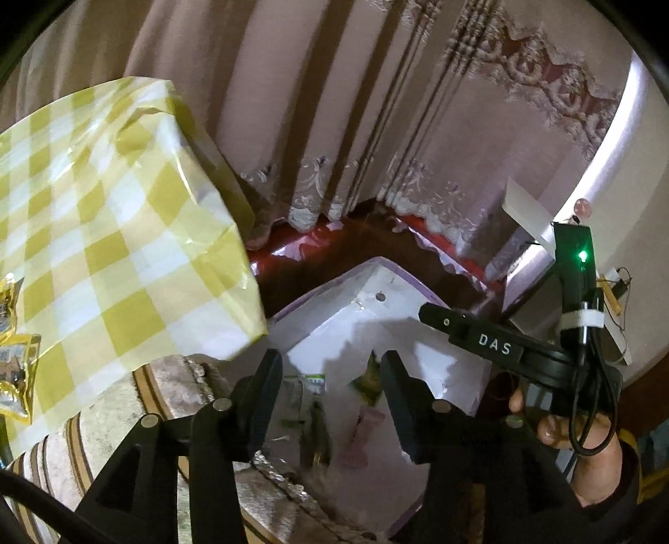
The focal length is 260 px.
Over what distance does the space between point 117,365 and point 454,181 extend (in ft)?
5.047

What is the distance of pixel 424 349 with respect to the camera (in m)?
0.407

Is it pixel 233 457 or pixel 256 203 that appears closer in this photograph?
pixel 233 457

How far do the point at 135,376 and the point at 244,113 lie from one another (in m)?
0.688

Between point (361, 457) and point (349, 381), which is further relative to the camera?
point (349, 381)

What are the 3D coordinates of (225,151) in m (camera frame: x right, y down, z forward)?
(-0.299, -0.396, 0.627)

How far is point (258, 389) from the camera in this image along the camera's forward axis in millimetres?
87

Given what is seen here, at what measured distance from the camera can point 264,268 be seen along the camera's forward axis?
1.172 meters

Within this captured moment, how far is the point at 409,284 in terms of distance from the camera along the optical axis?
1.251ft

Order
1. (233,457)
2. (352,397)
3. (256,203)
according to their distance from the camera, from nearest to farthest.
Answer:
(233,457) → (352,397) → (256,203)

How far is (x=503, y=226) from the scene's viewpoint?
117.8 cm

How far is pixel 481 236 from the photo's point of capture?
130.5cm

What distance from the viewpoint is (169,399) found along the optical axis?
0.124m

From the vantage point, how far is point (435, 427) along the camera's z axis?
0.066 m

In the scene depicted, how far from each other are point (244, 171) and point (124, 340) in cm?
67.2

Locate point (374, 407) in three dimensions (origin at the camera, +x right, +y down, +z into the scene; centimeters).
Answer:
(6.3, 17.0, 34.0)

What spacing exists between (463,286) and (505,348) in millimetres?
1607

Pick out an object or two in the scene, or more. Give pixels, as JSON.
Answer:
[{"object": "yellow checked tablecloth", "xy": [105, 234]}]
